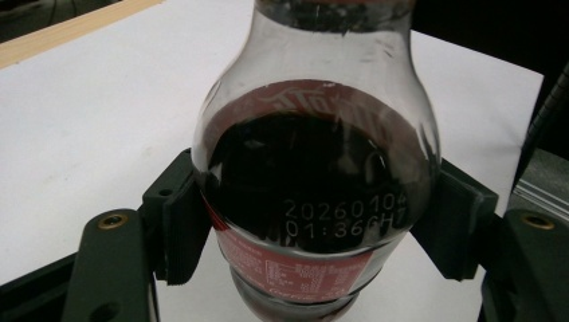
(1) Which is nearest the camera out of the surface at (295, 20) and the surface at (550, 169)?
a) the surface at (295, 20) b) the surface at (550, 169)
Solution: a) the surface at (295, 20)
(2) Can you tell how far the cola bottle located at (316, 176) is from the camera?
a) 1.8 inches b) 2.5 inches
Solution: b) 2.5 inches
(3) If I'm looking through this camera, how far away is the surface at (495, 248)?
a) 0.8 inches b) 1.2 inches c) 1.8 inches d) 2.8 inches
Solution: d) 2.8 inches
